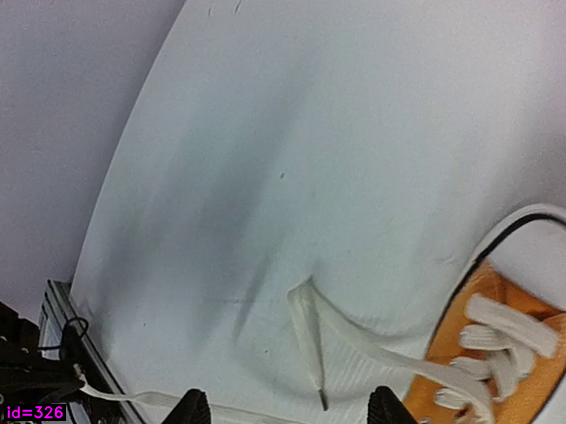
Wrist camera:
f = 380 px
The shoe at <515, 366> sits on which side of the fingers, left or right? right
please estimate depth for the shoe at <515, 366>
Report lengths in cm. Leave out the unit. 14.9
